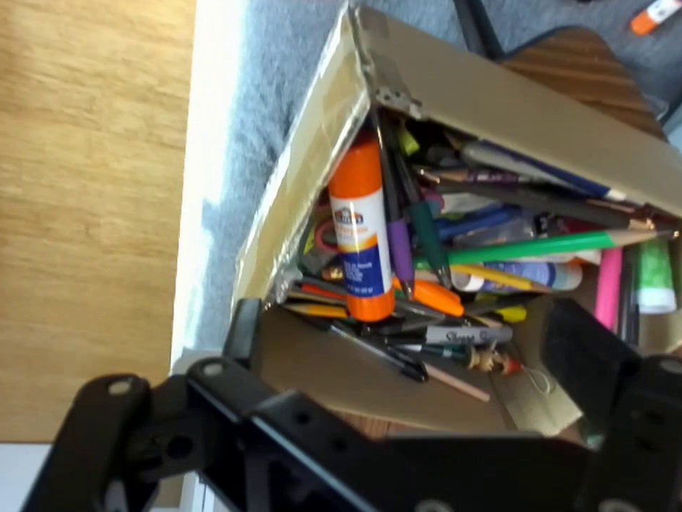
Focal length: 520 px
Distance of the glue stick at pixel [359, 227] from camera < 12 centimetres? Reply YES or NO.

NO

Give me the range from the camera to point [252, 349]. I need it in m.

about 0.127 metres

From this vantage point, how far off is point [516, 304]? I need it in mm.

about 383 millimetres

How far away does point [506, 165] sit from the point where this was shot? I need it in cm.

about 26.7 centimetres

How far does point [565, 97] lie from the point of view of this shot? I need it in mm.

about 307 millimetres

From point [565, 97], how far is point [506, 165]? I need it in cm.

about 7.6 centimetres

